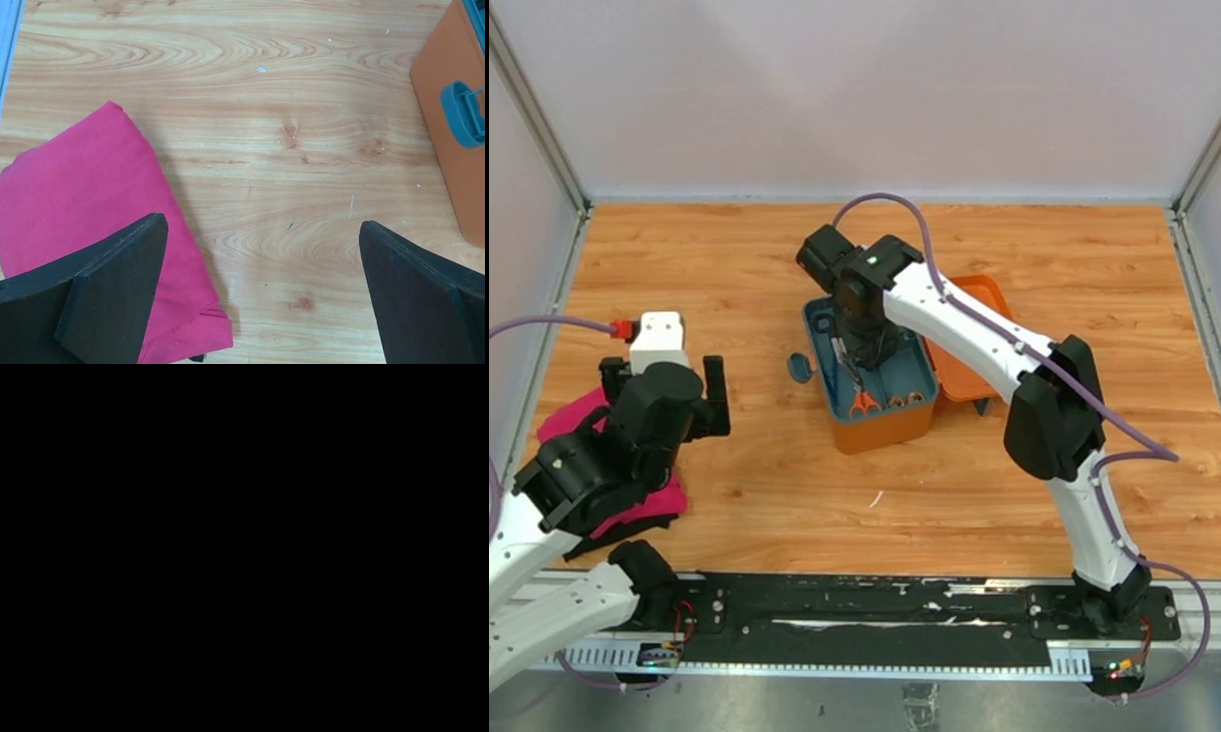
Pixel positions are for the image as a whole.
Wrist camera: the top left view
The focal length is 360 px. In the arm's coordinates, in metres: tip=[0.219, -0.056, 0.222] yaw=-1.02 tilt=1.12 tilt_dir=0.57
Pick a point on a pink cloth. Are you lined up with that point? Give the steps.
Pink cloth: at (95, 230)
Going straight down, the gripper lands at: (272, 254)
Error right in the picture ≈ -0.153 m
Error up in the picture ≈ 0.015 m
Picture right, in the arm's axes = (cos(yaw), sin(yaw)) = (cos(-1.02), sin(-1.02)) = (0.523, -0.852)
Picture up, in the arm's axes = (-sin(yaw), cos(yaw)) = (0.852, 0.523)
Move = error right × picture right + error up × picture up = -0.153 × (0.523, -0.852) + 0.015 × (0.852, 0.523) = (-0.067, 0.138) m
Target = tip + move = (0.219, -0.056) + (-0.067, 0.138) = (0.152, 0.082) m
Distance to move = √((-0.067)² + 0.138²) = 0.153 m
Lined up (within 0.02 m)? 0.153 ≥ 0.02, so no
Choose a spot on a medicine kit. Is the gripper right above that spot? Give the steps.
Medicine kit: at (481, 188)
Going straight down, the gripper lands at: (272, 254)
Error right in the picture ≈ 0.173 m
Error up in the picture ≈ 0.052 m
Picture right, in the arm's axes = (cos(yaw), sin(yaw)) = (cos(-1.02), sin(-1.02)) = (0.523, -0.852)
Picture up, in the arm's axes = (-sin(yaw), cos(yaw)) = (0.852, 0.523)
Move = error right × picture right + error up × picture up = 0.173 × (0.523, -0.852) + 0.052 × (0.852, 0.523) = (0.135, -0.120) m
Target = tip + move = (0.219, -0.056) + (0.135, -0.120) = (0.354, -0.176) m
Distance to move = √(0.135² + (-0.120)²) = 0.181 m
Lined up (within 0.02 m)? 0.181 ≥ 0.02, so no
